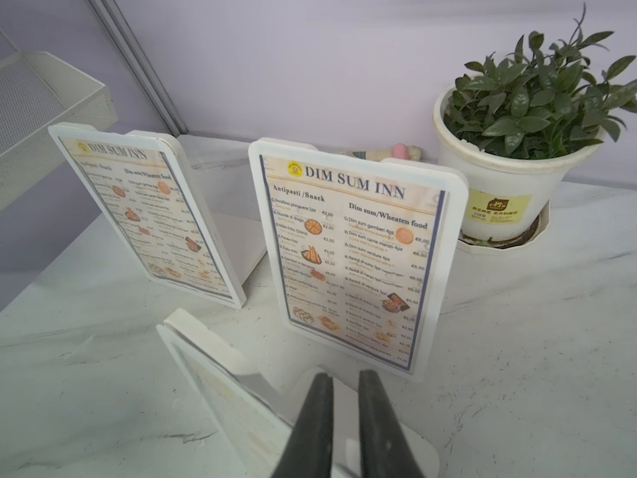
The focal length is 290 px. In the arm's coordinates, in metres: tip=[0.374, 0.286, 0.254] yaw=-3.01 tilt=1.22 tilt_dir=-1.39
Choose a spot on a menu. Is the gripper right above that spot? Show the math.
Menu: at (357, 224)
Where the gripper would land: (381, 468)
Offset right in the image: about 0.000 m
Offset up in the image: about 0.125 m
Image right, in the arm's axes = (cos(yaw), sin(yaw)) = (cos(-3.01), sin(-3.01)) = (-0.991, -0.131)
Image up, in the arm's axes = (-sin(yaw), cos(yaw)) = (0.131, -0.991)
Move = offset right * image right + offset up * image up = 0.000 * (-0.991, -0.131) + 0.125 * (0.131, -0.991) = (0.016, -0.124) m
New position = tip + move = (0.374, 0.286) + (0.016, -0.124) = (0.390, 0.162) m
Length of the move = sqrt(0.016^2 + (-0.124)^2) = 0.125 m
Lined up (within 0.02 m)? 0.125 >= 0.02, so no
